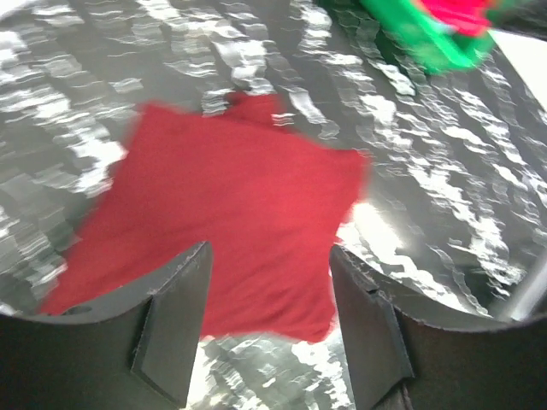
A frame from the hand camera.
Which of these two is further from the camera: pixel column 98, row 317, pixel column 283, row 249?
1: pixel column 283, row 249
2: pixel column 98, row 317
1
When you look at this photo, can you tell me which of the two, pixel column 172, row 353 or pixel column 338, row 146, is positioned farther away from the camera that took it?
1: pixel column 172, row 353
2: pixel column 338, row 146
2
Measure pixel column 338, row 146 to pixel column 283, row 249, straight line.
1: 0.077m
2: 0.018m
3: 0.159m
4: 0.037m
3
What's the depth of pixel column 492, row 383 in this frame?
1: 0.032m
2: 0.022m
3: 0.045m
3
